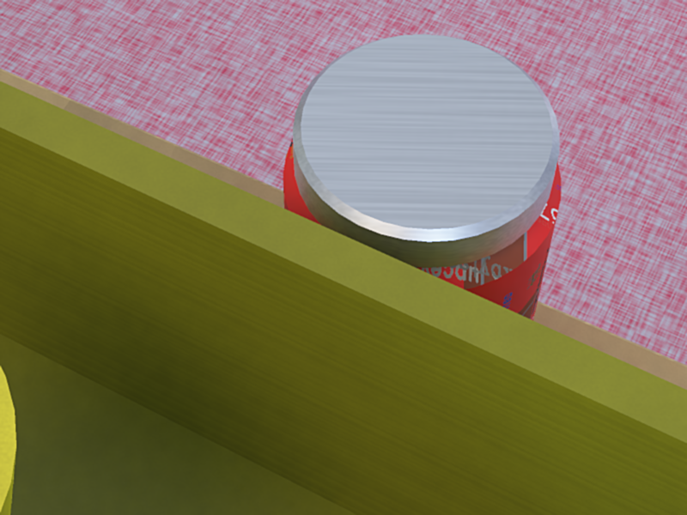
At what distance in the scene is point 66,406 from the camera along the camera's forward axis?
1.423 ft

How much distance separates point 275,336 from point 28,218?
0.245 feet

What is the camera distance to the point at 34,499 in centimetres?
41.7

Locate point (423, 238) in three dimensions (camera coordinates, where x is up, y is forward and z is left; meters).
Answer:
(0.005, 0.334, -0.019)

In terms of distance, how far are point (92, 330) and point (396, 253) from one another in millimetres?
112

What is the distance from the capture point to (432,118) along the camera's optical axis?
352 mm

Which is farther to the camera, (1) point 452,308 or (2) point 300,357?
(2) point 300,357

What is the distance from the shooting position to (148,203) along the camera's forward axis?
336 mm

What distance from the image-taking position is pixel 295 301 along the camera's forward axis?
337 millimetres

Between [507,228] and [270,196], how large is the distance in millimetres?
158

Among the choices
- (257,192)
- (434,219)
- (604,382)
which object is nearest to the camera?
(604,382)

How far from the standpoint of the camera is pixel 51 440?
427 millimetres

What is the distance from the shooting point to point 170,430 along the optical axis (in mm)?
430

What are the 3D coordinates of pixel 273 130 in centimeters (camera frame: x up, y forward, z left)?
(14.2, 159.2, 7.8)

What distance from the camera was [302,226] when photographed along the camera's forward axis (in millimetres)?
329

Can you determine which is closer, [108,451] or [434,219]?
[434,219]

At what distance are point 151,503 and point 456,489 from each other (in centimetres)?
9.8

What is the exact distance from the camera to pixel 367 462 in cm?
38.4

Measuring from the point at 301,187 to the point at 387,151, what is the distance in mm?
23

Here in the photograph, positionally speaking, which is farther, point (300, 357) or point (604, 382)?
point (300, 357)

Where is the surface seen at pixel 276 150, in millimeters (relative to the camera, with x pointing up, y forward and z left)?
(118, 1575, 73)

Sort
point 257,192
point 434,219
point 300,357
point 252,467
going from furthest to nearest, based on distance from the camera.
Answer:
point 257,192, point 252,467, point 300,357, point 434,219

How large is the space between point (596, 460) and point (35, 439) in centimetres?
18.3
